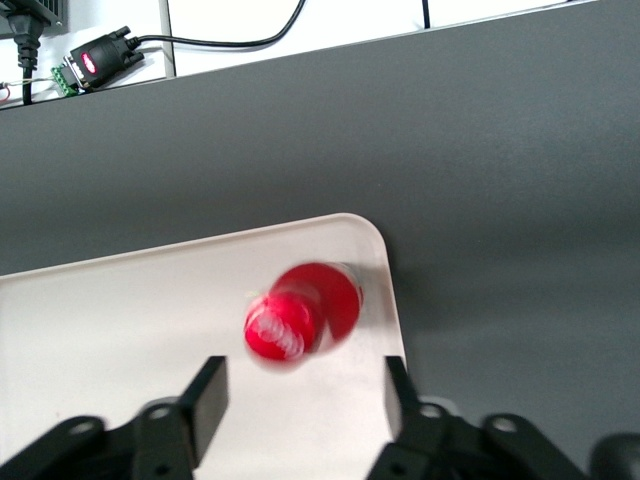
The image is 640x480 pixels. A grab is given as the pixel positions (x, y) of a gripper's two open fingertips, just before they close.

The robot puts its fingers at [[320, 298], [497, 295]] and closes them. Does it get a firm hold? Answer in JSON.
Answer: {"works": false, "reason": "finger_hits_object"}

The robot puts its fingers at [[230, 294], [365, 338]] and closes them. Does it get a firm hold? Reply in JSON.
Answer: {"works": true}

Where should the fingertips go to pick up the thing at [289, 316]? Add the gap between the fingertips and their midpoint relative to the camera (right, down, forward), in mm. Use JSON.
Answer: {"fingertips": [[258, 277], [328, 370]], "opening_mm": 50, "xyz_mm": [-14, 36, 166]}

